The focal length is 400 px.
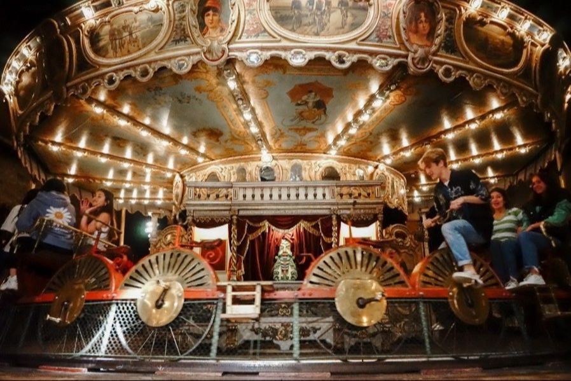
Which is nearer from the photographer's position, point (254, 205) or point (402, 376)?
point (402, 376)

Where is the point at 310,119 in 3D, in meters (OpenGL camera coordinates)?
(0.58, 1.63, -9.36)

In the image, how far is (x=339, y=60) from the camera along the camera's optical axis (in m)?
6.65

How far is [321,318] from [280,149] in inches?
290

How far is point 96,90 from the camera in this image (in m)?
7.69

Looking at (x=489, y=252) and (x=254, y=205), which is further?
(x=254, y=205)

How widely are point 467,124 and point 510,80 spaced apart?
90.9 inches

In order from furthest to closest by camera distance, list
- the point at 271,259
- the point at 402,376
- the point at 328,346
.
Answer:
the point at 271,259
the point at 328,346
the point at 402,376

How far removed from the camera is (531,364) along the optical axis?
4211mm

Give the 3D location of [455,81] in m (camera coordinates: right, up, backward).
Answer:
(3.17, 2.03, -7.55)

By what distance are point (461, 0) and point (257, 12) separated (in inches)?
126

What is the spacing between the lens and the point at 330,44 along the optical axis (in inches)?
260

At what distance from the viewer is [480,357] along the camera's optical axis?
13.1ft

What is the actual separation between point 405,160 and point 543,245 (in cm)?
653

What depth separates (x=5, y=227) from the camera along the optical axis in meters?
6.23

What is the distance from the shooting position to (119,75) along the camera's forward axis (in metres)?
6.99

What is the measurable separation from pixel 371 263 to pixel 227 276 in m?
6.23

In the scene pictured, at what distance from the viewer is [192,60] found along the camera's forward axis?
6785mm

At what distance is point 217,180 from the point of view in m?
11.4

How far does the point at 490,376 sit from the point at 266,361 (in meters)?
2.02

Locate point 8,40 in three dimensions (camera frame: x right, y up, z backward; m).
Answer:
(-4.69, 2.54, -6.84)

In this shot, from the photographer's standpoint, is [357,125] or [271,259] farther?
[271,259]

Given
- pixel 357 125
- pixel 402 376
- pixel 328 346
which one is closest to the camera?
pixel 402 376
